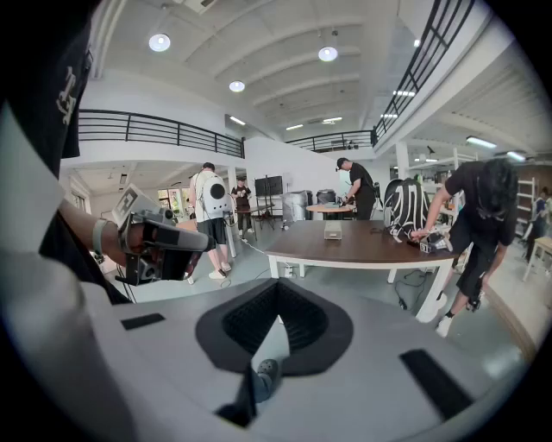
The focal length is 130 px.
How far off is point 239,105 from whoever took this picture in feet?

Somewhere near 16.3 feet.

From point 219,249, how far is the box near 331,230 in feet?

It's about 5.3 feet.

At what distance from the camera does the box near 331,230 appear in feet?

Roughly 2.8 feet.

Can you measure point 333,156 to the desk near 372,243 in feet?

It's about 19.1 feet.

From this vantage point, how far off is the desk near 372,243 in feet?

About 2.3 feet.

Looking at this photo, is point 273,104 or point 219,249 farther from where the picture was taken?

Farther: point 273,104

